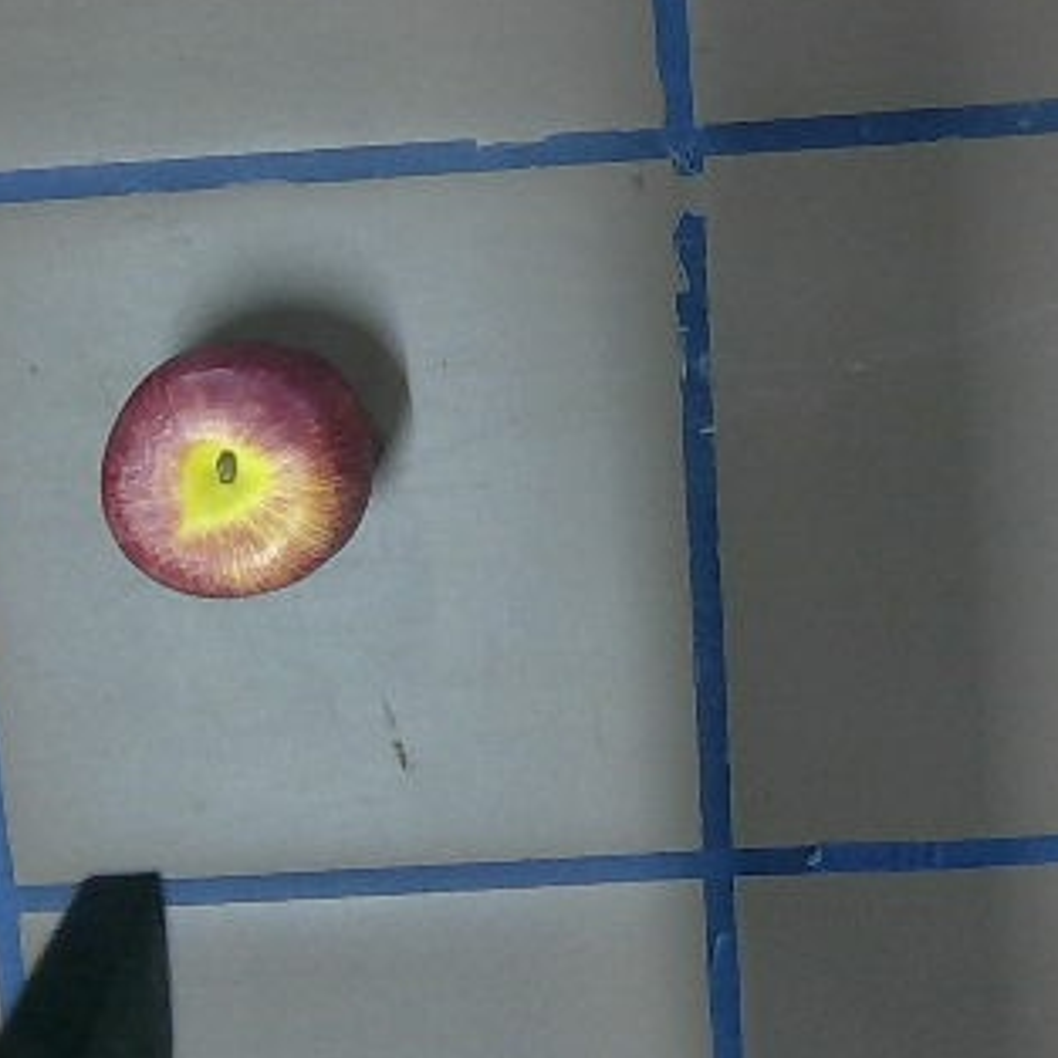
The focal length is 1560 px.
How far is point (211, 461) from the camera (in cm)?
43.9
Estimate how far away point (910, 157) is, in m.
0.47
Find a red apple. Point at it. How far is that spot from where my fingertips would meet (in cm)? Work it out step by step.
Where the fingertips would meet: pixel (633, 898), depth ≈ 16.0 cm
Red apple: pixel (238, 474), depth ≈ 44.0 cm
Forward = object depth - fingertip depth = 44.0 - 16.0 = 28.0 cm
Right of the fingertips ≈ -9.1 cm
Down from the fingertips ≈ -1.7 cm
Distance = √(forward² + right² + down²) = √(28.0² + (-9.1)² + (-1.7)²) = 29.5 cm
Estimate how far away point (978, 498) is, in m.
0.49
